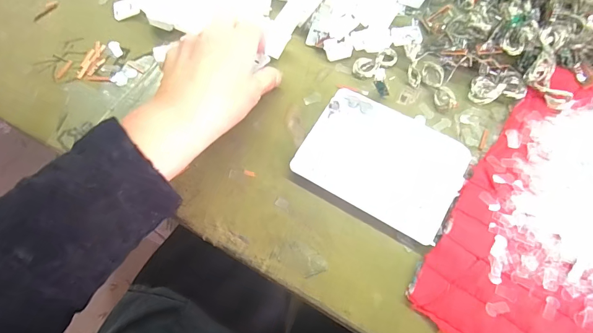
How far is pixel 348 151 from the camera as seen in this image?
31.2 centimetres

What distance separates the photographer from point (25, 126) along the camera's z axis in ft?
1.056

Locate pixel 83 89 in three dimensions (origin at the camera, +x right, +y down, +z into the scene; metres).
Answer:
(-0.205, -0.074, 0.340)

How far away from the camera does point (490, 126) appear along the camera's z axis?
12.77 inches

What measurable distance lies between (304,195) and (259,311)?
0.546 feet

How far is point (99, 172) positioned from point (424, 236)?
9.45 inches

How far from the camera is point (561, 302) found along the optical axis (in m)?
0.265

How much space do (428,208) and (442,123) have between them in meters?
0.089

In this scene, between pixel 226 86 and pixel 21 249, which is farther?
pixel 226 86

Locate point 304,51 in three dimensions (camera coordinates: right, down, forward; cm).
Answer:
(0.8, -11.7, 35.7)

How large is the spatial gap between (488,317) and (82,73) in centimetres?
41.4

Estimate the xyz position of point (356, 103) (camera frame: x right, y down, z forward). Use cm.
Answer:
(5.5, -5.7, 32.2)

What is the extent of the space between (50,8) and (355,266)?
1.330ft

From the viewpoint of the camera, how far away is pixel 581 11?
0.304 meters

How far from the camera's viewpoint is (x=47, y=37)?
359mm

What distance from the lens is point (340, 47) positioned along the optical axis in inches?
13.85

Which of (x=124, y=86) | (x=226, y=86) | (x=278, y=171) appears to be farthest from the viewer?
(x=124, y=86)

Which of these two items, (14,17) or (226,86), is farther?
(14,17)

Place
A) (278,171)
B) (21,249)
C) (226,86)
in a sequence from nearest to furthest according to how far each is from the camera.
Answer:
1. (21,249)
2. (226,86)
3. (278,171)

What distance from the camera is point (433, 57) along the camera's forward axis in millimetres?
350

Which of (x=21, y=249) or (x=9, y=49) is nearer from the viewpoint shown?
(x=21, y=249)

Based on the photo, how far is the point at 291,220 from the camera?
11.59 inches

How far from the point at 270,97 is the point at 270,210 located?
0.110m
